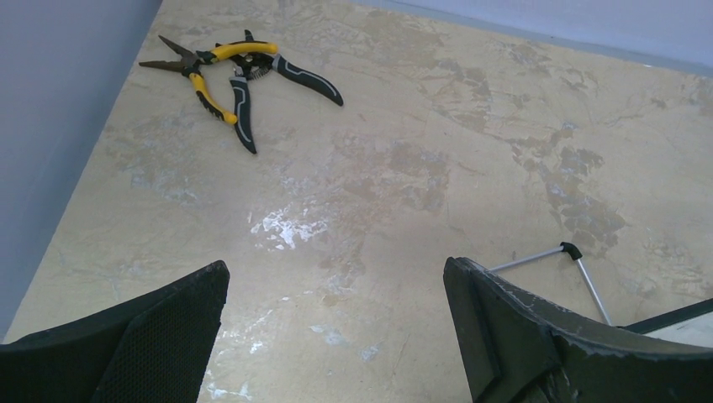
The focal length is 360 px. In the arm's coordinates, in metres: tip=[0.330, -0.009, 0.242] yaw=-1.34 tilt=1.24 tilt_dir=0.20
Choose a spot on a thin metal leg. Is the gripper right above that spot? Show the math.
Thin metal leg: pixel (583, 270)
Going straight down, the gripper lands at: (328, 318)
Offset right in the picture ≈ 0.285 m
Offset up in the picture ≈ 0.055 m
Picture right, in the arm's axes = (cos(yaw), sin(yaw)) = (cos(-1.34), sin(-1.34)) = (0.229, -0.973)
Picture up, in the arm's axes = (-sin(yaw), cos(yaw)) = (0.973, 0.229)
Move = offset right × picture right + offset up × picture up = 0.285 × (0.229, -0.973) + 0.055 × (0.973, 0.229) = (0.119, -0.265) m
Goal = tip + move = (0.330, -0.009) + (0.119, -0.265) = (0.449, -0.274) m
Distance to move = √(0.119² + (-0.265)²) = 0.290 m
Lined up (within 0.02 m)? 0.290 ≥ 0.02, so no
